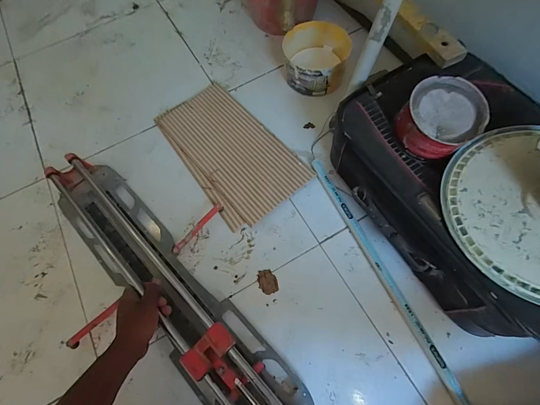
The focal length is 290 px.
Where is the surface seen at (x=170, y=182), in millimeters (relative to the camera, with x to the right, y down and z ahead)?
(-245, -50, 707)

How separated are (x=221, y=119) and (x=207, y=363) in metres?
0.559

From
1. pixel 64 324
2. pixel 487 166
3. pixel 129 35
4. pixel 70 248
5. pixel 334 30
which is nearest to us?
pixel 487 166

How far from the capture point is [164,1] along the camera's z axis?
3.311 feet

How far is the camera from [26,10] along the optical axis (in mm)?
1021

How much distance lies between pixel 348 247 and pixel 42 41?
118.0 cm

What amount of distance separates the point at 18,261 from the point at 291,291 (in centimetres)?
61.3

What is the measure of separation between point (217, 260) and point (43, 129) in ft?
2.079

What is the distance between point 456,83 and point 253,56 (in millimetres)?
572

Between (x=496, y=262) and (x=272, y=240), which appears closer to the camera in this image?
(x=496, y=262)

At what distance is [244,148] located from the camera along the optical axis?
0.717m

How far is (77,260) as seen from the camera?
638 mm

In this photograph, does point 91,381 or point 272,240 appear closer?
point 91,381

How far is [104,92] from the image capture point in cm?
83.5

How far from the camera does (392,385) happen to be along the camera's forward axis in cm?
52.0

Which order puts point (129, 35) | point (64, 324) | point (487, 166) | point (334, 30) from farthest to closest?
1. point (129, 35)
2. point (334, 30)
3. point (64, 324)
4. point (487, 166)

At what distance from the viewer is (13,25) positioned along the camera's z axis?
3.300ft

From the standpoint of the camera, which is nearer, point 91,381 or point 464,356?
point 91,381

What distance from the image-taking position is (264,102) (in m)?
0.796

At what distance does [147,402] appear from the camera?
1.749 feet

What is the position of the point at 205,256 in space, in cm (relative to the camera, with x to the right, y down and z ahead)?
(-14.1, 12.0, 63.4)

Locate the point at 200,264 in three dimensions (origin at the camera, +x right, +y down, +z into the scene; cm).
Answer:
(-15.2, 13.6, 62.6)

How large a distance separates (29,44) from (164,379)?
1.135 m
